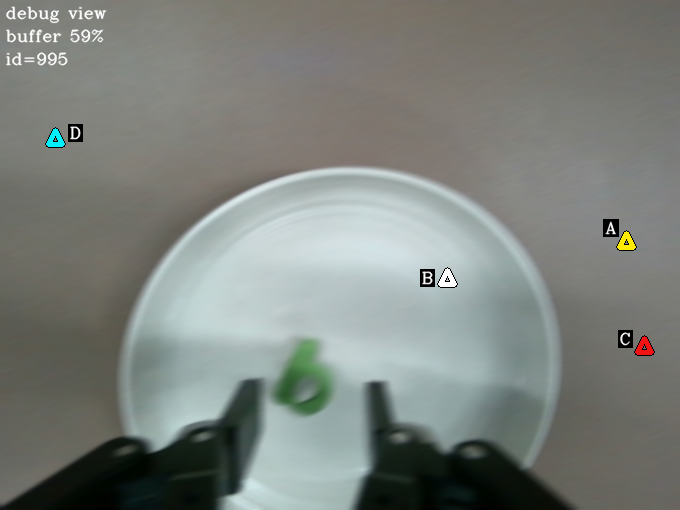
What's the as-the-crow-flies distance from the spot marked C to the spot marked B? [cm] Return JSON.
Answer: {"answer_cm": 12.5}
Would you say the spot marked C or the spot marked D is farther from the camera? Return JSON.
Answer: {"answer": "spot marked C"}
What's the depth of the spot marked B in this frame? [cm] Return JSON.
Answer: {"answer_cm": 20.1}
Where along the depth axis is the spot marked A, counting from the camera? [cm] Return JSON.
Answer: {"answer_cm": 21.5}
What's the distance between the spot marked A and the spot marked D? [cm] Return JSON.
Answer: {"answer_cm": 28.3}
